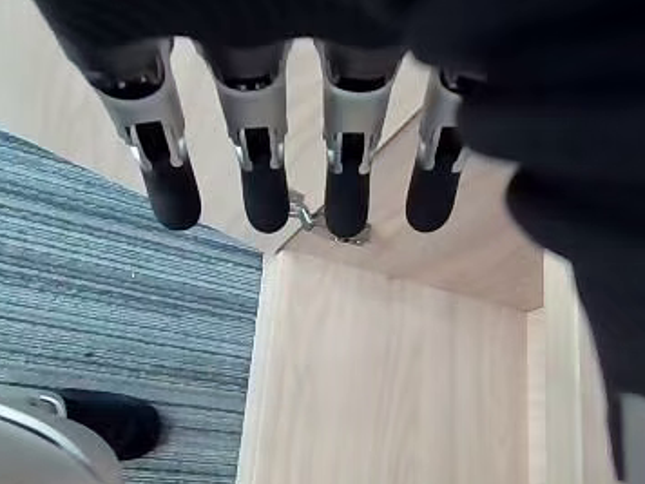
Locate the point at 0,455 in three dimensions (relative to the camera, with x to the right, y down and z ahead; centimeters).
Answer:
(-7.6, 5.0, 12.5)

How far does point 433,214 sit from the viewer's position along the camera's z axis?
15.4 centimetres

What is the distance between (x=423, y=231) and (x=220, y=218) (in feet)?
1.50

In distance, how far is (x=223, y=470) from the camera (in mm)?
582

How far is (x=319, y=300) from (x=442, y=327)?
16.4 centimetres

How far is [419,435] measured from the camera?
608mm

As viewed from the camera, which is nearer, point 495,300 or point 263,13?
point 263,13

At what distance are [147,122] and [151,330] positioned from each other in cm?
51.8

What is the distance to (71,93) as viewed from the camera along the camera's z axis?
47.8cm

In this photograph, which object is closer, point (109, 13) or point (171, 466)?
point (109, 13)

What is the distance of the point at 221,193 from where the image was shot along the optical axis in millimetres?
550

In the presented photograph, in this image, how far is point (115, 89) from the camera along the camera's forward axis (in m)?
0.12

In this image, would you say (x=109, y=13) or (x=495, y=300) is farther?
(x=495, y=300)

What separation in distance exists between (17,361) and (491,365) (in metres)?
0.54

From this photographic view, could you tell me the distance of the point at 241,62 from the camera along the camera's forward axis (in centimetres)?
11.8

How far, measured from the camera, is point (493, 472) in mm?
630

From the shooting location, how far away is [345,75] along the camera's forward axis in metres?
0.13

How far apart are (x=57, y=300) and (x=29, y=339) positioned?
1.92 inches

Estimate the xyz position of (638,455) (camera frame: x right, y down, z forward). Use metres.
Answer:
(0.033, 0.022, 0.054)

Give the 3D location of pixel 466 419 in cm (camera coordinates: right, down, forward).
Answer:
(17.4, 21.4, 63.9)

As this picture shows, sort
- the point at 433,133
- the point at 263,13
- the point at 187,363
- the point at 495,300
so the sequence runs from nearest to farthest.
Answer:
1. the point at 263,13
2. the point at 433,133
3. the point at 187,363
4. the point at 495,300

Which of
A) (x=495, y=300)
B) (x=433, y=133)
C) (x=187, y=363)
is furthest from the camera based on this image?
(x=495, y=300)

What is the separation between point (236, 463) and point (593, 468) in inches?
18.66
